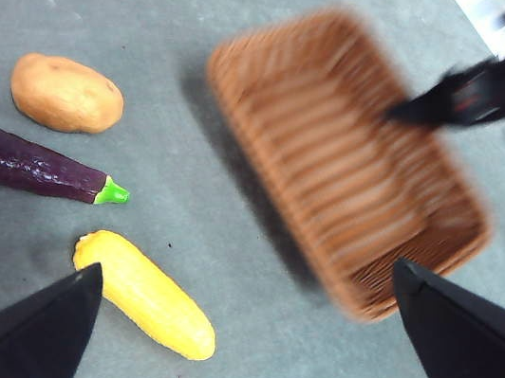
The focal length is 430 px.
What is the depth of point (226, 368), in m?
0.36
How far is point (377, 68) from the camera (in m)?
0.48
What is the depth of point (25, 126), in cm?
38.8
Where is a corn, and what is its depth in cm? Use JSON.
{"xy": [141, 292], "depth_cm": 32.1}
